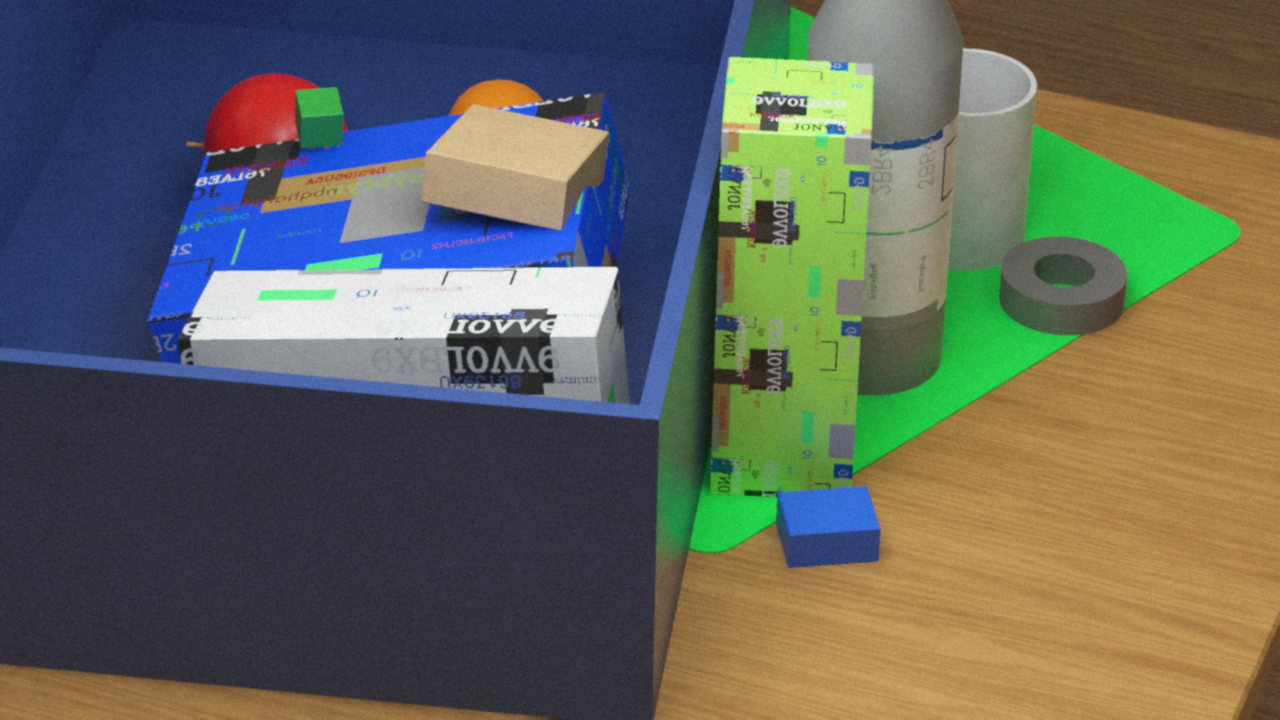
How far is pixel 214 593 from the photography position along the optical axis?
1.84 meters

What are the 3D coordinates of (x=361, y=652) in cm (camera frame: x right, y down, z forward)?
(-12.6, 13.2, 184.7)

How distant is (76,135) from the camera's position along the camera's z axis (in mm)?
2261

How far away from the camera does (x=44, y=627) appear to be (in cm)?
186.4

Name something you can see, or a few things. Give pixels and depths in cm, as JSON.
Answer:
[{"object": "box", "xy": [514, 166], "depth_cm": 194.9}]

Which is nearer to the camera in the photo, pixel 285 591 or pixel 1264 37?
pixel 285 591

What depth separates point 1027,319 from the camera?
83.50 inches

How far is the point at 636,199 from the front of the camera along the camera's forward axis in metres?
2.22

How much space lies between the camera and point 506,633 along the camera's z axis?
6.003 ft

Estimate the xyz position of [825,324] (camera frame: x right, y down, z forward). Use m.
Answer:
(0.088, -0.017, 1.937)

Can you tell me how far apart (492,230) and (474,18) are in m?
0.40

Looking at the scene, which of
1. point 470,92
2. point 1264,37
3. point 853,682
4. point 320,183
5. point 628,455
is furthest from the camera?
point 1264,37

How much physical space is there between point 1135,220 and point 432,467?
57.2 cm

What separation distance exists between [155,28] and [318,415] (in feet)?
2.10

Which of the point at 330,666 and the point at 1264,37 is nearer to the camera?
the point at 330,666

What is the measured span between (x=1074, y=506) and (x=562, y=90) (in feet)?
1.52

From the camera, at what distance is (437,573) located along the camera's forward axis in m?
1.82

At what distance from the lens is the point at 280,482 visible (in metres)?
1.80
